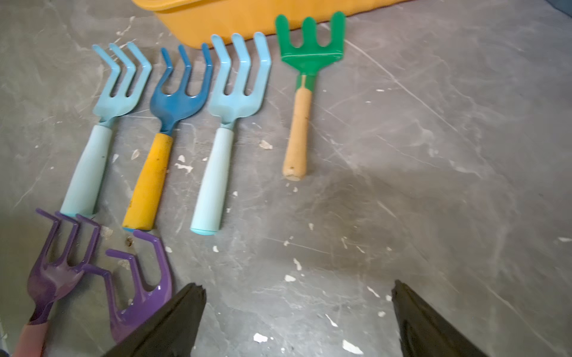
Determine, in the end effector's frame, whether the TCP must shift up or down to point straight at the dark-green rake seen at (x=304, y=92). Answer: Up
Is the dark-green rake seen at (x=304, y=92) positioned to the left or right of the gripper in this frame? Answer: Right
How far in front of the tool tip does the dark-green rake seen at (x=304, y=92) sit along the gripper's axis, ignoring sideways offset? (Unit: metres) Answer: 0.162 metres
